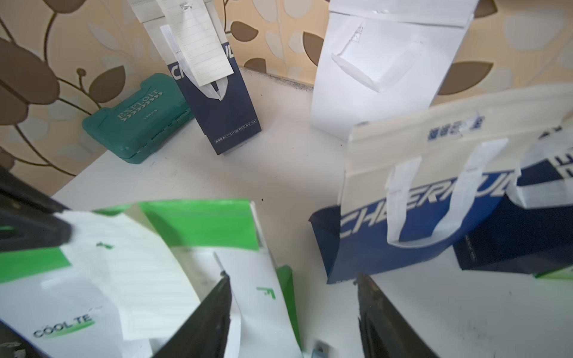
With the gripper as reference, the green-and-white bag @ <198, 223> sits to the left.
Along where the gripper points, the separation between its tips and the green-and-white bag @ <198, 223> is 1.5 inches.
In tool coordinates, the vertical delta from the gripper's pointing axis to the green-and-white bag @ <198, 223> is 0.2 inches up.
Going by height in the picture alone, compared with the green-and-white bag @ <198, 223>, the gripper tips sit lower.
